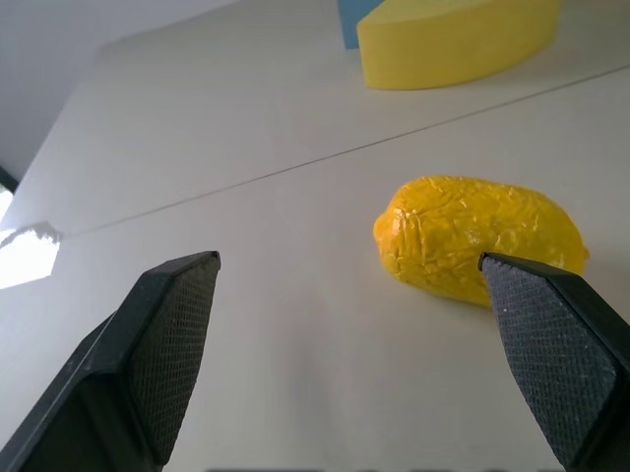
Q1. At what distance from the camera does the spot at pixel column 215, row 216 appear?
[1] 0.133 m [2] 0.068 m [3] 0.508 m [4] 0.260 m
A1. 4

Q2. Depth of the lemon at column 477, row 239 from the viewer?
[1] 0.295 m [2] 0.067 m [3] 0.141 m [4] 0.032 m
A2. 3

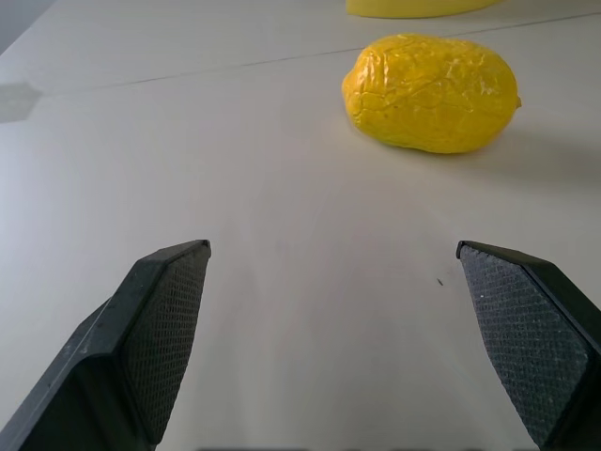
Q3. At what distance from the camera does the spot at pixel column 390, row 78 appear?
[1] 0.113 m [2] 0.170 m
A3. 2

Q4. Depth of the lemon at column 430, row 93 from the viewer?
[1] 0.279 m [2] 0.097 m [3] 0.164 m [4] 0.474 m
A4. 3

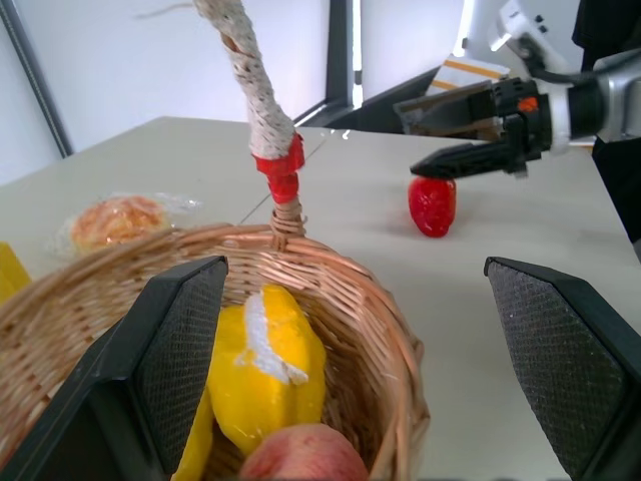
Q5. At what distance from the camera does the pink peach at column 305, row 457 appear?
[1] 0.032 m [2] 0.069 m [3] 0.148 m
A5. 3

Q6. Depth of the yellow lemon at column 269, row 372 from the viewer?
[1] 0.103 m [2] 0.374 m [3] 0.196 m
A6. 3

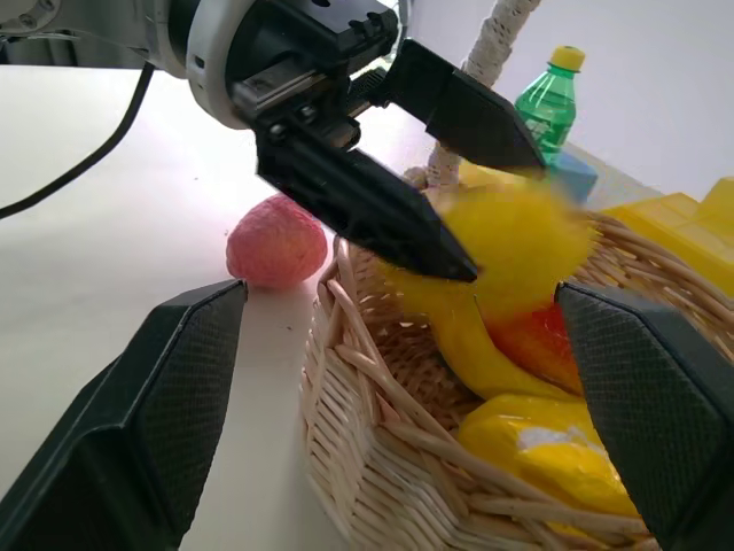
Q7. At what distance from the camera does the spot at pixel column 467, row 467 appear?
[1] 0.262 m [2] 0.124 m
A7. 2

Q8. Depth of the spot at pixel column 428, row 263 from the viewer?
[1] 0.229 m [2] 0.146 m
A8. 2

